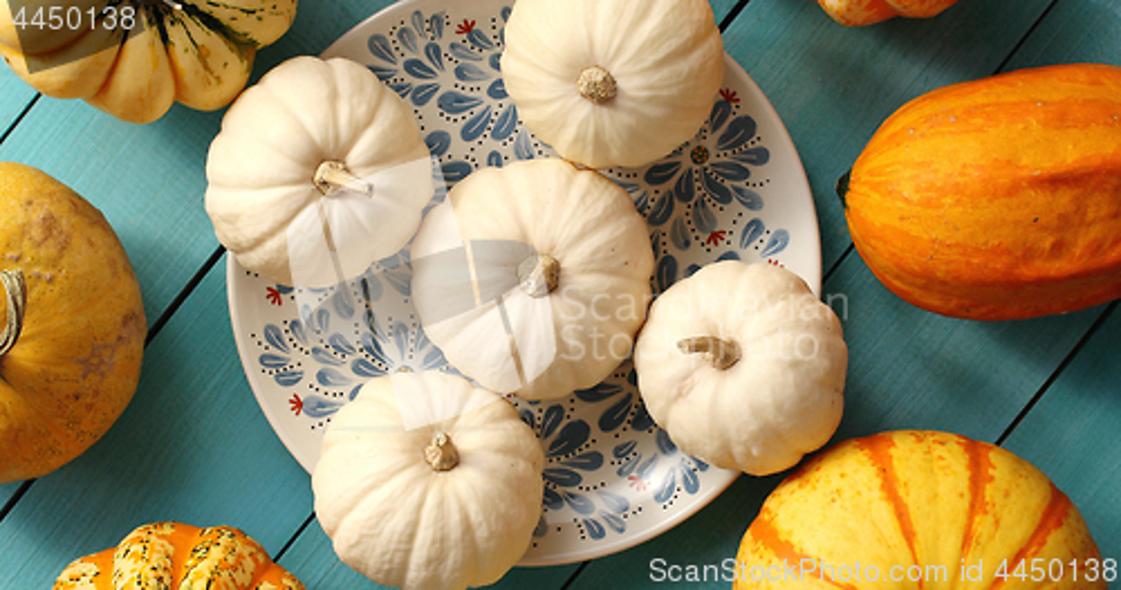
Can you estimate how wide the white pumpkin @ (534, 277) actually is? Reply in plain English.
Something like 0.090 m.
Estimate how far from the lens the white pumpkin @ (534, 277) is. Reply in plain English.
Maybe 0.321 m.
